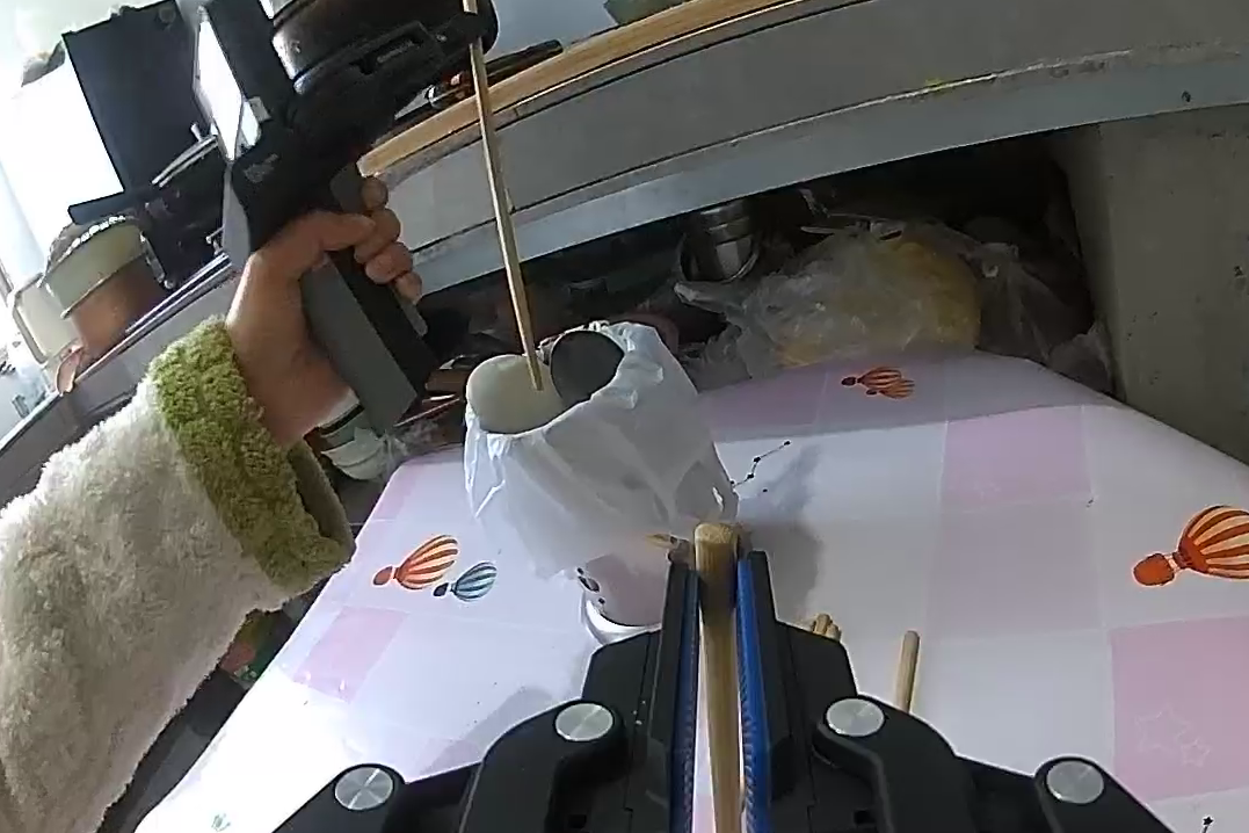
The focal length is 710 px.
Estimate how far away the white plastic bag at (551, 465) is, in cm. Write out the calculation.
Physical size: about 13.1 cm
Opposite edges: (470, 497), (699, 408)
Apparent size = sqrt((699 - 470)^2 + (497 - 408)^2) = 246 px
Distance = focal length * physical size / apparent size = 710 * 13.1 / 246 = 37.8 cm
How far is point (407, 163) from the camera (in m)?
0.464
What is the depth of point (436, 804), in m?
0.070
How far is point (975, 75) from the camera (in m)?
0.331
